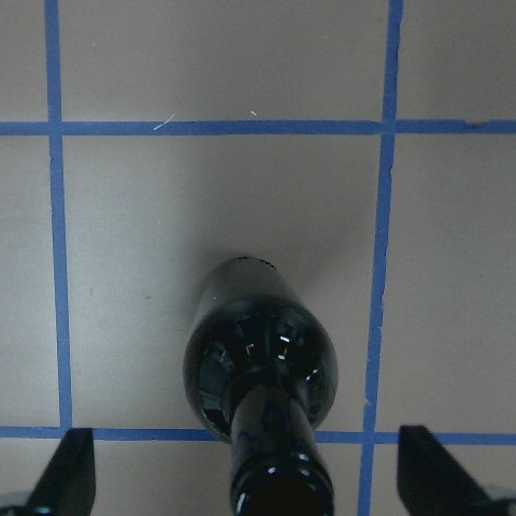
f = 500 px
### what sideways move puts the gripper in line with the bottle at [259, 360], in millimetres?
Right by 11 mm.

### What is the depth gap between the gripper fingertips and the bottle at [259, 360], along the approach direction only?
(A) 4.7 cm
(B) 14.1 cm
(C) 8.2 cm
(A)

